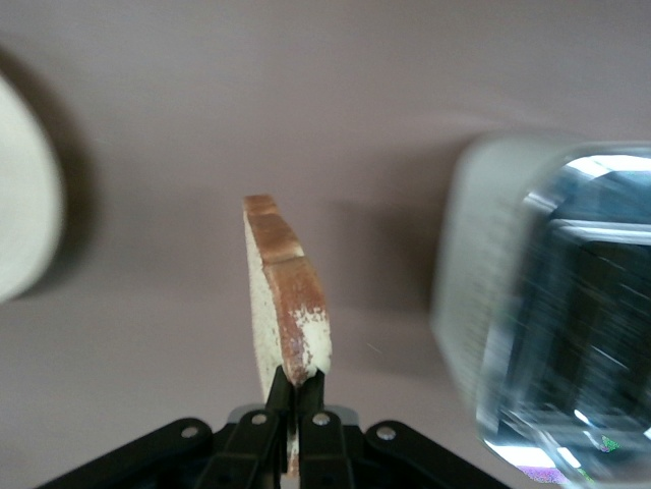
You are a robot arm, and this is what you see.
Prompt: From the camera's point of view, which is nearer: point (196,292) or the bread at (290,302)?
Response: the bread at (290,302)

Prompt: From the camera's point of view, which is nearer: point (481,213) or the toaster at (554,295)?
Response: the toaster at (554,295)

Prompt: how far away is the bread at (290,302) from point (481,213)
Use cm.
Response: approximately 22 centimeters

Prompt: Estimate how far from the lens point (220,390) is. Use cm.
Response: approximately 51 centimeters

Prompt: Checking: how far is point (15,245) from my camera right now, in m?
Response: approximately 0.42 meters

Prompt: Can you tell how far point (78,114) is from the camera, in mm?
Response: approximately 399 millimeters

